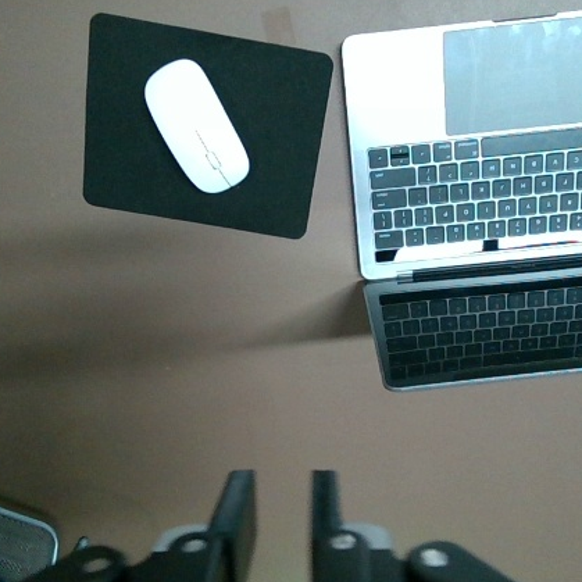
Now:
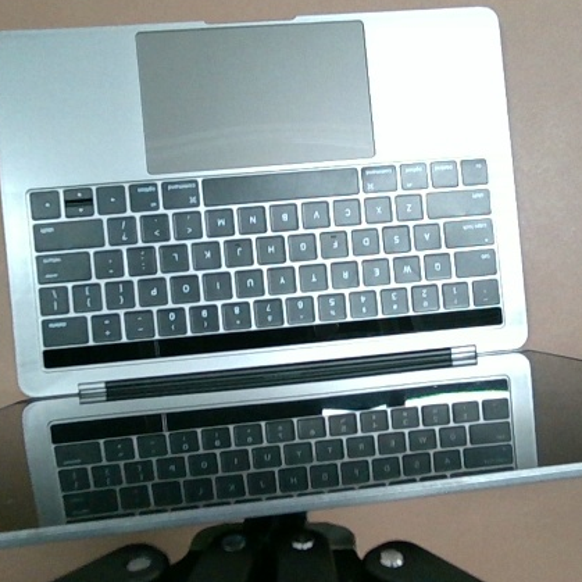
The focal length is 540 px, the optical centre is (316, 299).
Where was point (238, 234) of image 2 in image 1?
[502, 176]
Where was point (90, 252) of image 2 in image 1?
[406, 189]
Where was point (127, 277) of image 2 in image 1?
[428, 205]
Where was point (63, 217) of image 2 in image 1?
[389, 166]
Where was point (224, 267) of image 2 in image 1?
[491, 198]
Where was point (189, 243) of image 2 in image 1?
[470, 182]
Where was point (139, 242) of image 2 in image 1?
[438, 182]
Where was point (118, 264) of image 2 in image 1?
[424, 197]
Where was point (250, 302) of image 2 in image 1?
[506, 220]
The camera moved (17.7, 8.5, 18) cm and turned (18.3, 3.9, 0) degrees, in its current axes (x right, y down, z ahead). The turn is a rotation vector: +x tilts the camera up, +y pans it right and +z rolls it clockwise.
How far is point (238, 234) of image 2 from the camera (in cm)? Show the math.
Same point in image 1: (502, 176)
Lens distortion: small
Corrected for the turn = (502, 176) rotated by (-18.3, -3.9, 0) degrees = (458, 351)
Shift in x = 458 - 238 = 220 px
Pixels from centre = 458 - 316 = 142 px
Depth = (focal length × move right - pixels from centre × move ahead) / shift = (540 × 17.7 - 142 × 18) / 220 = (9558 - 2556) / 220 = 7002 / 220 = 31.8 cm
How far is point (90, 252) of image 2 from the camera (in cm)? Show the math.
Same point in image 1: (406, 189)
Lens distortion: small
Corrected for the turn = (406, 189) rotated by (-18.3, -3.9, 0) degrees = (367, 364)
Shift in x = 367 - 90 = 277 px
Pixels from centre = 367 - 316 = 51 px
Depth = (focal length × move right - pixels from centre × move ahead) / shift = (540 × 17.7 - 51 × 18) / 277 = (9558 - 918) / 277 = 8640 / 277 = 31.2 cm
